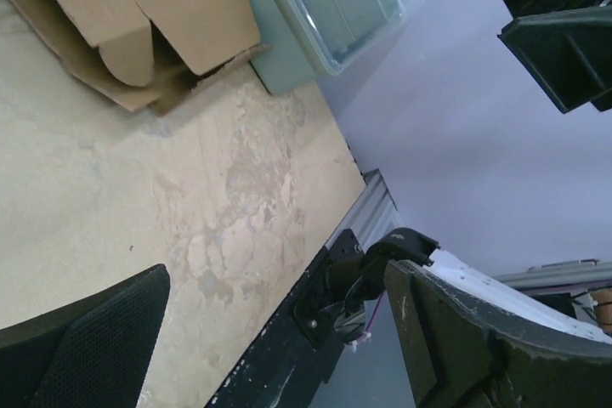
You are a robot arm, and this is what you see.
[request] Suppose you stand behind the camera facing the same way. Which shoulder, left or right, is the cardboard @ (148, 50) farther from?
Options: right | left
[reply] right
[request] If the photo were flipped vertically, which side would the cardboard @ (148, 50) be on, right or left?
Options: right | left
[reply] left
